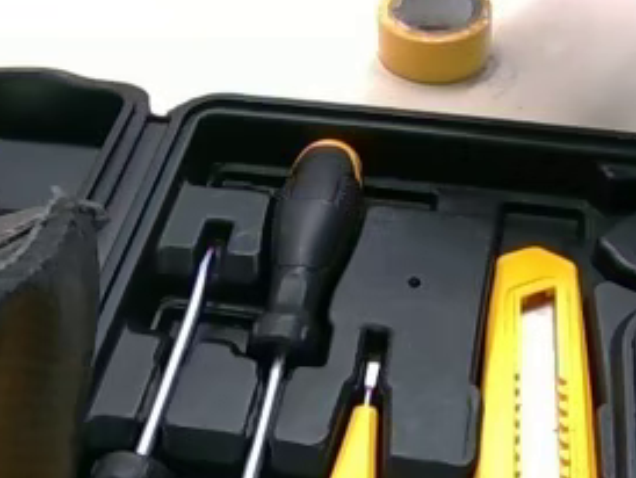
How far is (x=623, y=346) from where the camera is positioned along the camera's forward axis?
234 millimetres

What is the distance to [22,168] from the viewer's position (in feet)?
0.958

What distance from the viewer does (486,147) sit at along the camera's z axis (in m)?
0.289

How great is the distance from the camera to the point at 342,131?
0.978 ft

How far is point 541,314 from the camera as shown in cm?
25.1

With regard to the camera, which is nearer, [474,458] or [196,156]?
[474,458]

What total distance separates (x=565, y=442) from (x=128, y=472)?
10.7 cm

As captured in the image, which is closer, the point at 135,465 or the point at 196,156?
the point at 135,465

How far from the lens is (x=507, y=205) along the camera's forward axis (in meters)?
0.295

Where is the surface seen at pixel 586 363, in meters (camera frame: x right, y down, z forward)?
(0.072, 0.033, 0.241)

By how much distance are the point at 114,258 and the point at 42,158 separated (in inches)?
2.20

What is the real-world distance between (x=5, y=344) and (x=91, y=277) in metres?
0.027

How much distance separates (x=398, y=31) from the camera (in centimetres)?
36.6

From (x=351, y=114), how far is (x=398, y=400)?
0.349ft

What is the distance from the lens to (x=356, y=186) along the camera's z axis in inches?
11.22

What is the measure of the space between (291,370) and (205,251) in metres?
0.052

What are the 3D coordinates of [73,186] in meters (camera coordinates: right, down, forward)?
(-0.075, -0.016, 0.283)

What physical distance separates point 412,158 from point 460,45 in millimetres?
83

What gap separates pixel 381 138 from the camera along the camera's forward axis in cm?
29.6

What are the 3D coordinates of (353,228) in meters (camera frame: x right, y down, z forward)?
(0.011, -0.003, 0.275)
